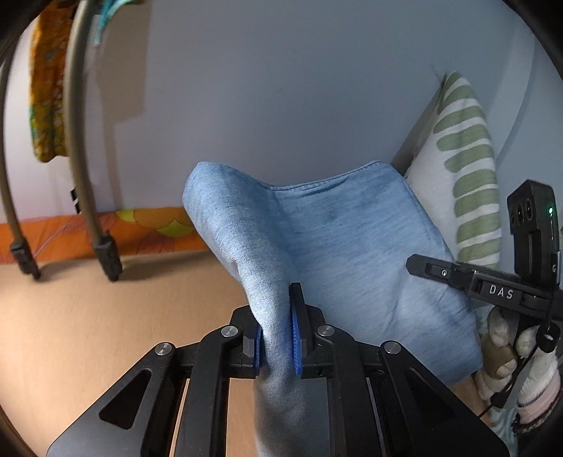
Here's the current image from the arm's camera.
Is the spot at pixel (436,168) farther from the camera than the spot at pixel (433,350)?
Yep

distance camera the spot at pixel (106,301)
Use cm. Round it.
Around 15 cm

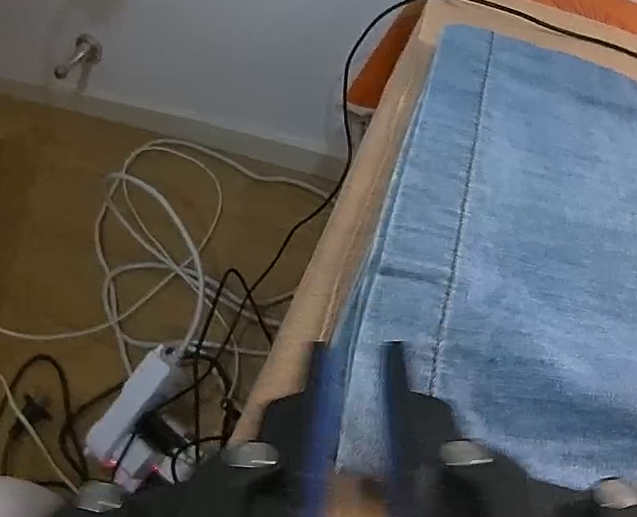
Is the spot at pixel (471,141) farther from the camera than the spot at pixel (615,60)?
Nope

distance camera the spot at pixel (584,452)
Use cm. Round it.
Around 13 cm

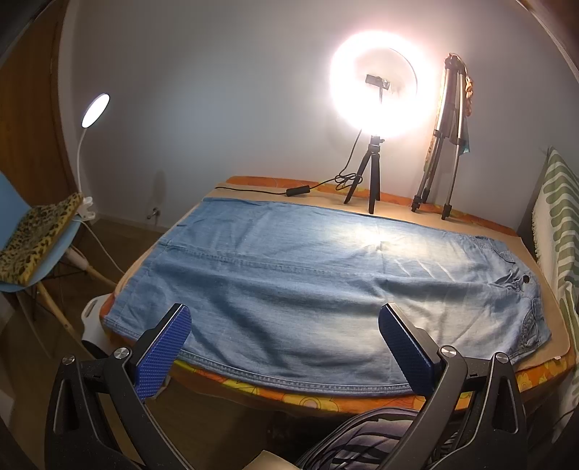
Is the spot at pixel (266,201) farther from the camera than the spot at pixel (126,331)?
Yep

distance camera the spot at pixel (220,86)
Use cm. Round it.
Around 57 cm

